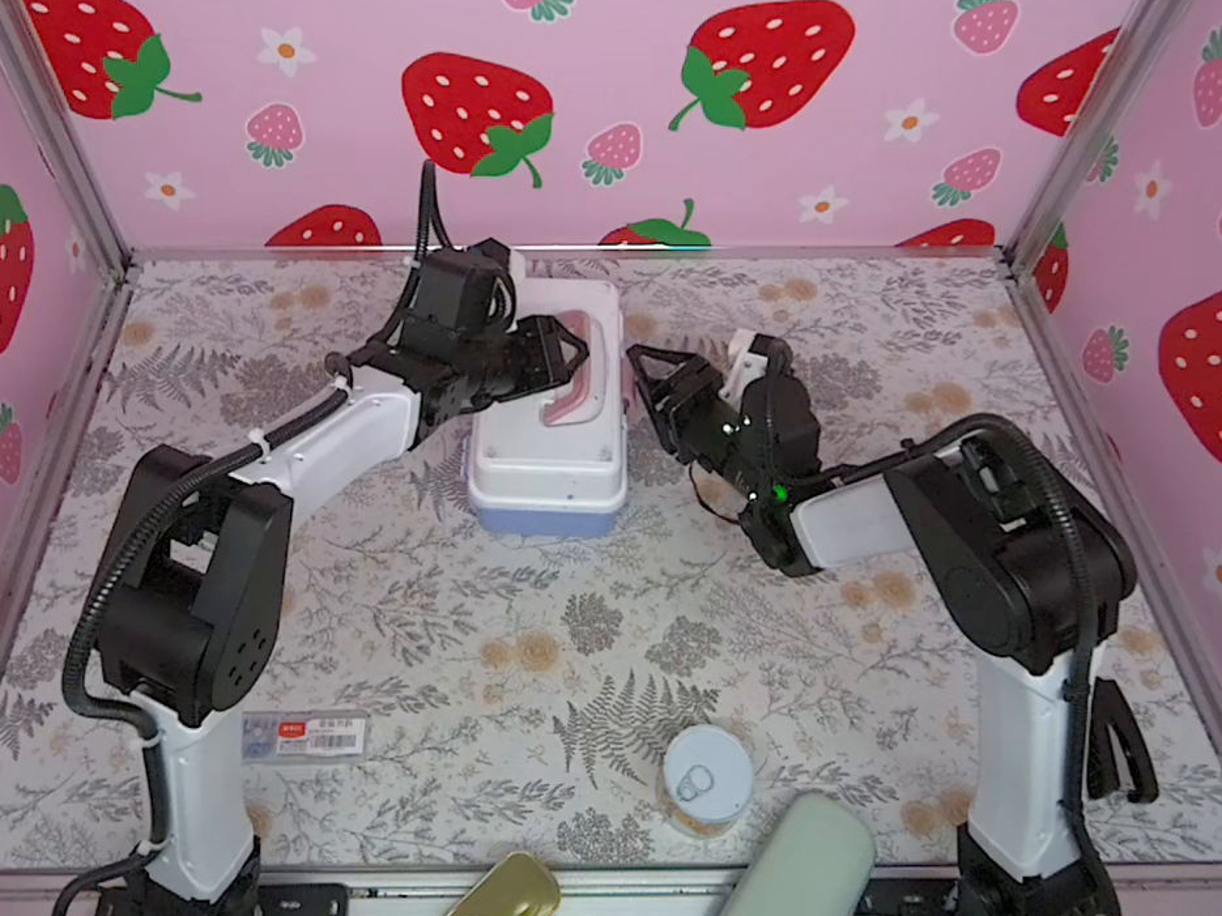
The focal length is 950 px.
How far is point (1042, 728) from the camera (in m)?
0.589
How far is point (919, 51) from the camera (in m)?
1.069
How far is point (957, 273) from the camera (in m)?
1.229
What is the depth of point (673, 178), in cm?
118.6
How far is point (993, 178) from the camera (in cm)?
119.5
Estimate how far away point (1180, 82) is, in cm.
98.3
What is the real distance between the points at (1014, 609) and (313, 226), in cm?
95.4
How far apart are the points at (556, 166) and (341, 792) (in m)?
0.735
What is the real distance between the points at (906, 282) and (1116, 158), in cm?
26.4
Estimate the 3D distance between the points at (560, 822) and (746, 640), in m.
0.244
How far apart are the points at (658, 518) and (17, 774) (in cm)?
64.0
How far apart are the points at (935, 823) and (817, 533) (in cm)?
29.0
